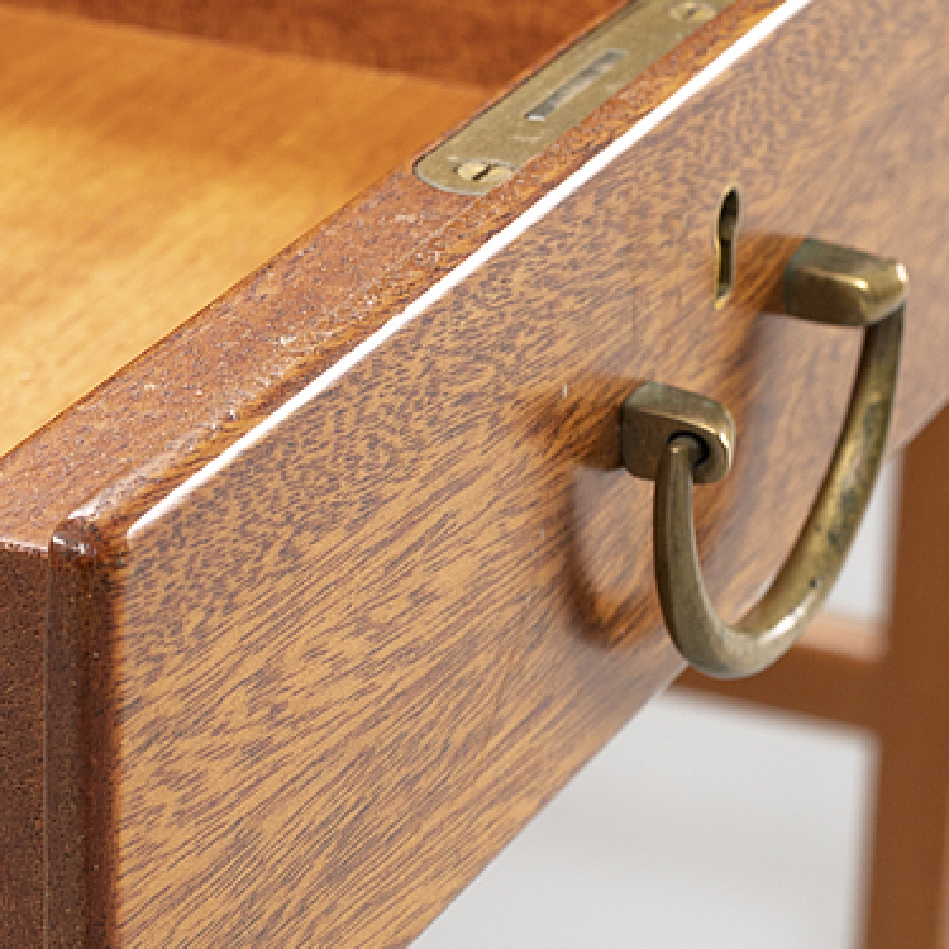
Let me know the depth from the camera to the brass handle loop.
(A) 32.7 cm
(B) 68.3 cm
B
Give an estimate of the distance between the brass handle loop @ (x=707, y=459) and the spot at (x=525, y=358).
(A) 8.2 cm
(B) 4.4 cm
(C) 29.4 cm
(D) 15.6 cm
B
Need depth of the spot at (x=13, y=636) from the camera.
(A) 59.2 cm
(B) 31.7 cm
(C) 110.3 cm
A
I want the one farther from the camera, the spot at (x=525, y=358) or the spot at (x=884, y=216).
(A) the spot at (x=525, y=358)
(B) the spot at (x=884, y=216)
B
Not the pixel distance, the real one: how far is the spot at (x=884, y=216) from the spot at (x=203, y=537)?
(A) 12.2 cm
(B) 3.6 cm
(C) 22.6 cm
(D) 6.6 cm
C
